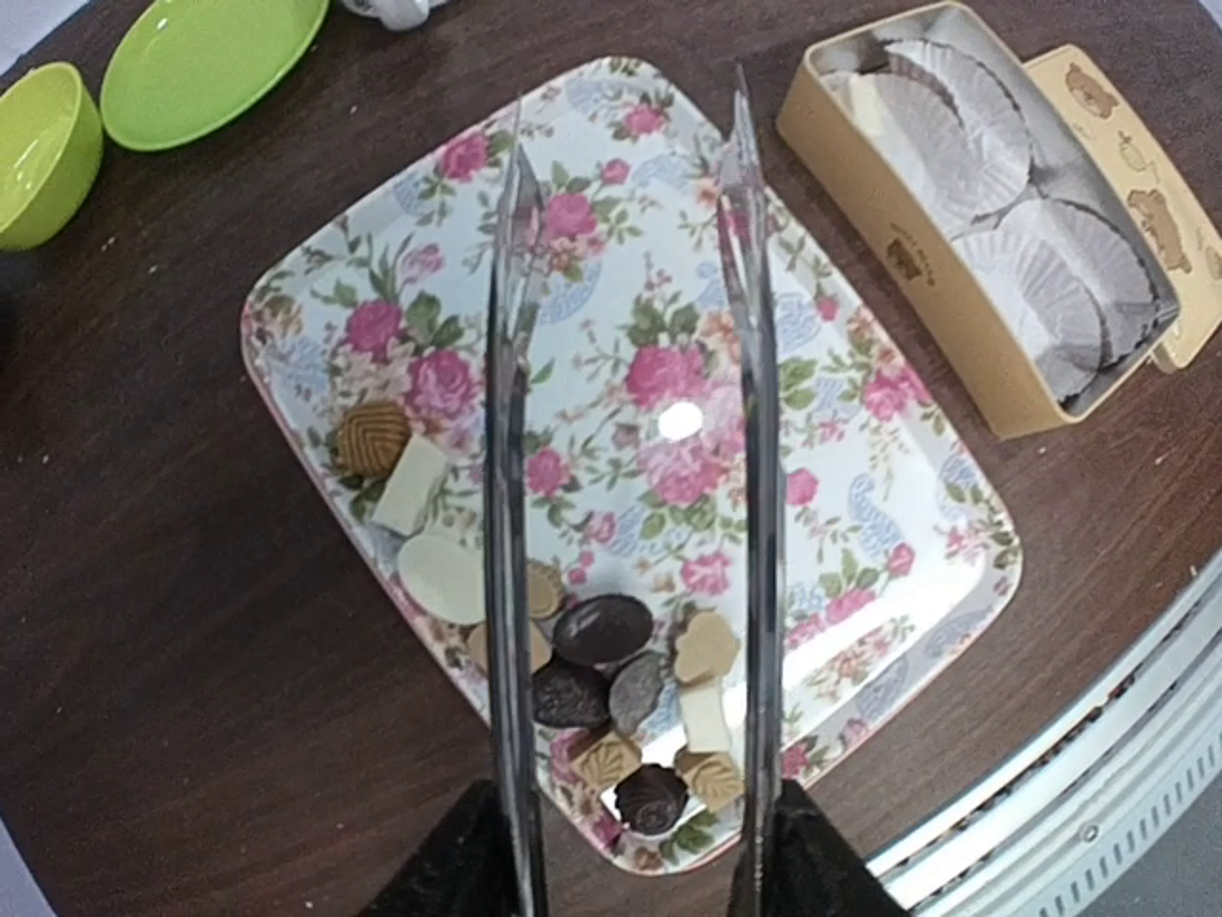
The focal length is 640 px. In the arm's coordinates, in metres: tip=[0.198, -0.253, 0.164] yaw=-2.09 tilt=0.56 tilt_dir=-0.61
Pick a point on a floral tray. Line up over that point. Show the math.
Floral tray: pixel (902, 539)
Going straight down, the gripper lands at: (613, 670)
Offset right in the image ≈ 0.119 m
Offset up in the image ≈ 0.047 m
Image right, in the arm's axes = (cos(yaw), sin(yaw)) = (cos(-2.09), sin(-2.09)) = (-0.496, -0.868)
Image up, in the arm's axes = (-sin(yaw), cos(yaw)) = (0.868, -0.496)
Move = offset right · image right + offset up · image up = 0.119 · (-0.496, -0.868) + 0.047 · (0.868, -0.496) = (-0.018, -0.127) m
Target = tip + move = (0.198, -0.253) + (-0.018, -0.127) = (0.180, -0.380) m
Distance to move = √((-0.018)² + (-0.127)²) = 0.128 m
Lined up before moving (within 0.02 m)? 0.128 ≥ 0.02, so no
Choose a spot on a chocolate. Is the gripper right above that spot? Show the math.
Chocolate: pixel (604, 629)
Going straight down, the gripper lands at: (613, 670)
Offset right in the image ≈ -0.004 m
Offset up in the image ≈ 0.016 m
Image right, in the arm's axes = (cos(yaw), sin(yaw)) = (cos(-2.09), sin(-2.09)) = (-0.496, -0.868)
Image up, in the arm's axes = (-sin(yaw), cos(yaw)) = (0.868, -0.496)
Move = offset right · image right + offset up · image up = -0.004 · (-0.496, -0.868) + 0.016 · (0.868, -0.496) = (0.016, -0.004) m
Target = tip + move = (0.198, -0.253) + (0.016, -0.004) = (0.214, -0.257) m
Distance to move = √(0.016² + (-0.004)²) = 0.016 m
Lined up (within 0.02 m)? 0.016 < 0.02, so yes
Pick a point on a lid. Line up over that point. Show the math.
Lid: pixel (1135, 142)
Going straight down, the gripper lands at: (613, 670)
Offset right in the image ≈ 0.311 m
Offset up in the image ≈ 0.276 m
Image right, in the arm's axes = (cos(yaw), sin(yaw)) = (cos(-2.09), sin(-2.09)) = (-0.496, -0.868)
Image up, in the arm's axes = (-sin(yaw), cos(yaw)) = (0.868, -0.496)
Move = offset right · image right + offset up · image up = 0.311 · (-0.496, -0.868) + 0.276 · (0.868, -0.496) = (0.085, -0.407) m
Target = tip + move = (0.198, -0.253) + (0.085, -0.407) = (0.283, -0.660) m
Distance to move = √(0.085² + (-0.407)²) = 0.416 m
Lined up before moving (within 0.02 m)? 0.416 ≥ 0.02, so no
